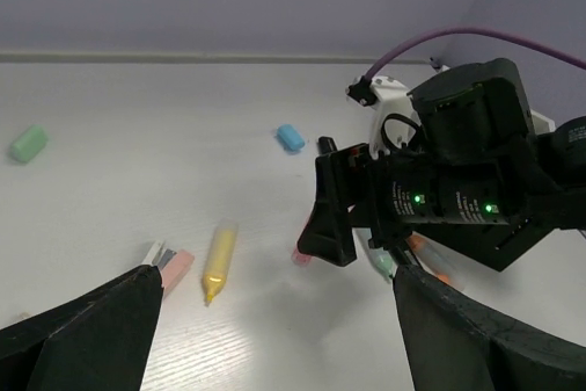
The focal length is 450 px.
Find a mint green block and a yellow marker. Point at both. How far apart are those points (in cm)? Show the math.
Mint green block: at (34, 138), depth ≈ 48.7 cm
Yellow marker: at (225, 237), depth ≈ 49.6 cm
Gap across the image ≈ 23.2 cm
Depth gap = 49.6 − 48.7 = 0.9 cm
Distance = √(gap across the image² + depth gap²) = √(23.2² + 0.9²) = 23.2 cm
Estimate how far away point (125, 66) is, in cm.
62.9
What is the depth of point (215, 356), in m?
0.425
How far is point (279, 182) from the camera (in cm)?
59.0
